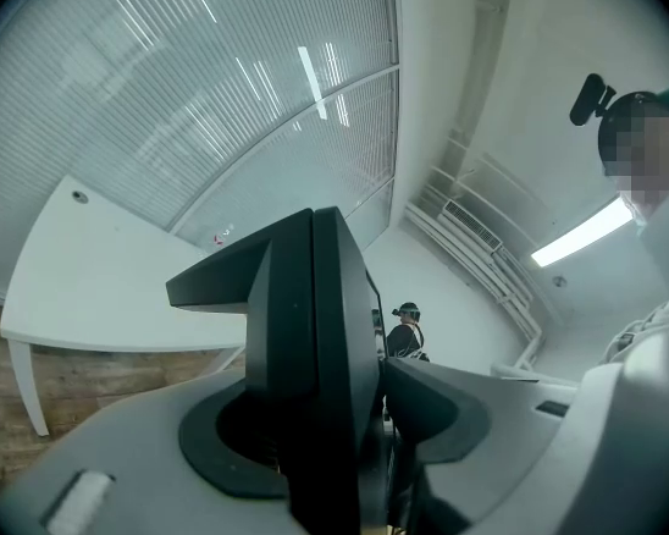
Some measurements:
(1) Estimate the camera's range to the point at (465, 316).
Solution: 101.6 in.
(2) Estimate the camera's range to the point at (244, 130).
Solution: 26.7 in.
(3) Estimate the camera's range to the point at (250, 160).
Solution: 31.8 in.
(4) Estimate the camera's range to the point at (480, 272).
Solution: 91.4 in.
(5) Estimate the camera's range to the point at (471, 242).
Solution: 88.1 in.
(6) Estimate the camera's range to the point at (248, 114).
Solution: 24.8 in.
